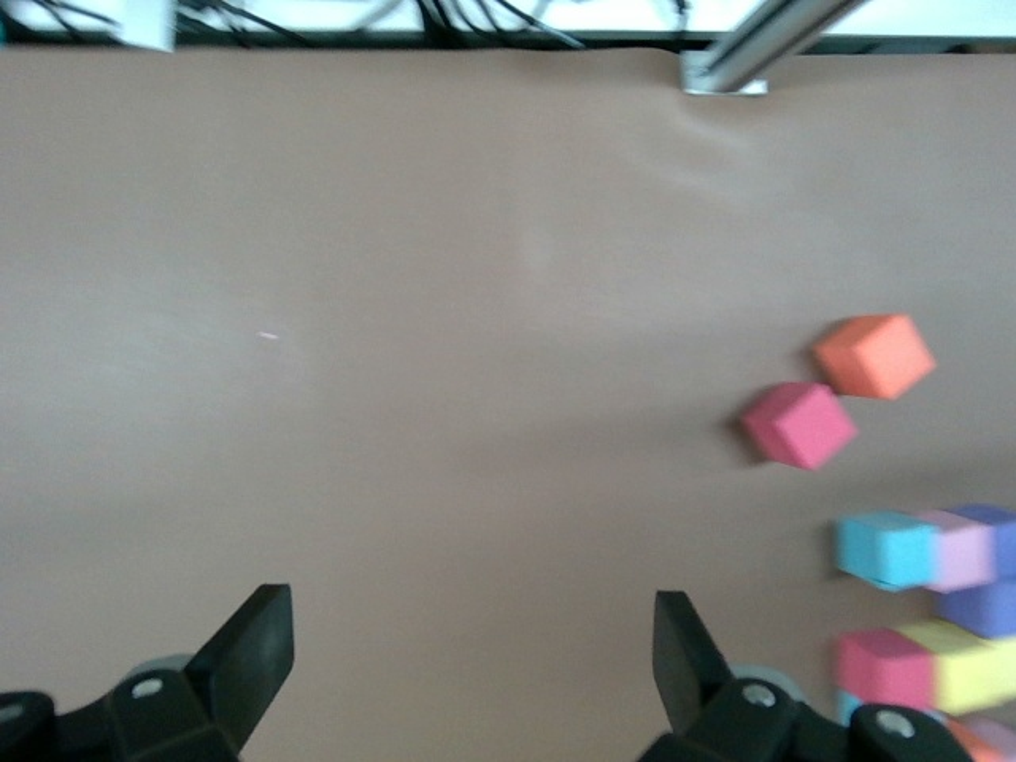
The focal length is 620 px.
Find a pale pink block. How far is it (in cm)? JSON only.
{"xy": [964, 543], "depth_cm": 61.8}
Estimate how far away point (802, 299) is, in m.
0.63
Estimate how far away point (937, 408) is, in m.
0.67
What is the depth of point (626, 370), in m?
0.60
